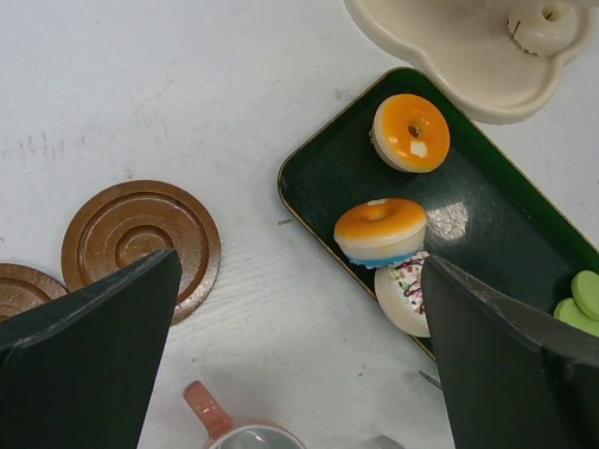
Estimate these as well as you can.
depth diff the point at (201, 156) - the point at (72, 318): 277 mm
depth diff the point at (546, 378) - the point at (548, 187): -362 mm
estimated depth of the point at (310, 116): 397 mm
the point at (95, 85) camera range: 366 mm
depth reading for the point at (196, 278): 343 mm
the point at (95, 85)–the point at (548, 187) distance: 408 mm
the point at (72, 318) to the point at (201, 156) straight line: 288 mm
